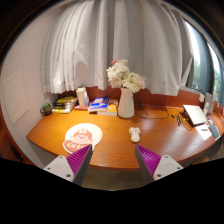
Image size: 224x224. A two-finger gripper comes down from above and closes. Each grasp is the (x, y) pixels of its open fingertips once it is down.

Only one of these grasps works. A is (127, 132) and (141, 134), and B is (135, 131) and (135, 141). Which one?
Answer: A

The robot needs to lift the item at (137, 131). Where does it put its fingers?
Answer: [[128, 136], [141, 135]]

